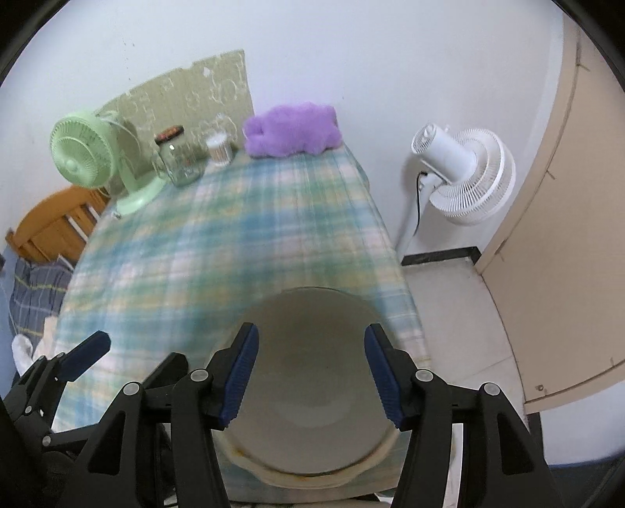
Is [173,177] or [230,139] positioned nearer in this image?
[173,177]

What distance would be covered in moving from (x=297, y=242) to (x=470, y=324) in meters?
1.07

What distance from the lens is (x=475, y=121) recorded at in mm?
534

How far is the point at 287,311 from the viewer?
0.17 meters

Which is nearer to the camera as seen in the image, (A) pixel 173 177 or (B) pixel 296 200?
(B) pixel 296 200

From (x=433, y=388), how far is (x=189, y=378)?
0.08 metres

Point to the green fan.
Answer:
[84,156]

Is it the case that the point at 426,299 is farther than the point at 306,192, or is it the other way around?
the point at 426,299

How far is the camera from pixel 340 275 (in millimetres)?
332

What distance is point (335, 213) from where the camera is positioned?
1.330ft

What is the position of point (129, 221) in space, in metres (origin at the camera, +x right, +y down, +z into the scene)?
(-0.438, -0.110, 0.455)

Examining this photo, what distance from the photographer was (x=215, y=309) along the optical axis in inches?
12.38

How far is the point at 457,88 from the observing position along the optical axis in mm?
452

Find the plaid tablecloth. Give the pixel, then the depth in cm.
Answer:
(218, 250), 37.6 cm

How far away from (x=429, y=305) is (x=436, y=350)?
0.751 ft

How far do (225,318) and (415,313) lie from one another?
253 millimetres

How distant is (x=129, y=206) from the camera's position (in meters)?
0.47

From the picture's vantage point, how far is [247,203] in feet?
1.44

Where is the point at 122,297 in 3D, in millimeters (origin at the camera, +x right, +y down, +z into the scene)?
(-339, 54, 332)
